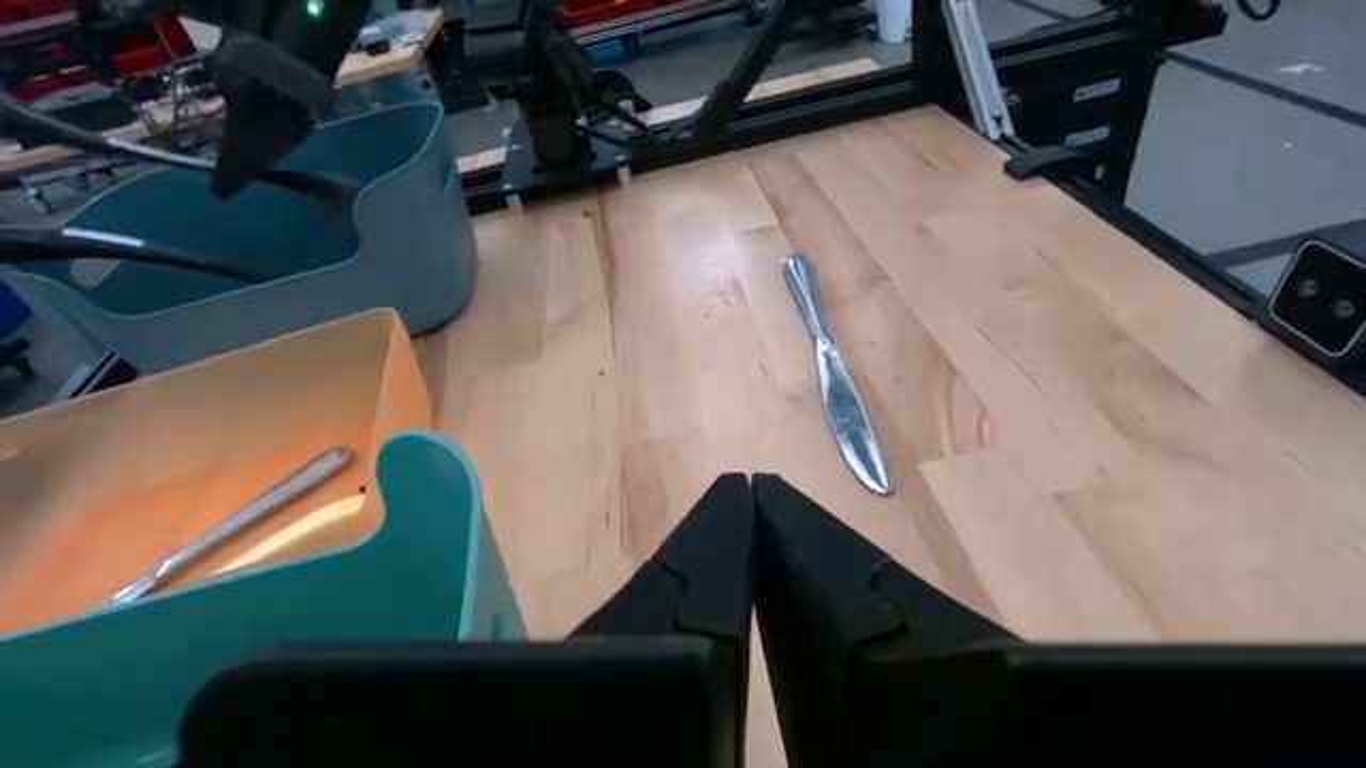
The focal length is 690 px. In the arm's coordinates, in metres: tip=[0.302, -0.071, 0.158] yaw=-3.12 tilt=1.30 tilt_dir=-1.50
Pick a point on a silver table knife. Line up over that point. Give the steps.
Silver table knife: pixel (321, 470)
Where the gripper would land: below the image
Gap right in the image ≈ -0.259 m
Gap up in the image ≈ 0.224 m
Image right, in the arm's axes = (cos(yaw), sin(yaw)) = (cos(-3.12), sin(-3.12)) = (-1.000, -0.022)
Image up, in the arm's axes = (-sin(yaw), cos(yaw)) = (0.022, -1.000)
Move = gap right × image right + gap up × image up = -0.259 × (-1.000, -0.022) + 0.224 × (0.022, -1.000) = (0.264, -0.218) m
New position = tip + move = (0.302, -0.071) + (0.264, -0.218) = (0.566, -0.289) m
Distance to move = √(0.264² + (-0.218)²) = 0.342 m
Lined up already (within 0.02 m)? 0.342 ≥ 0.02, so no
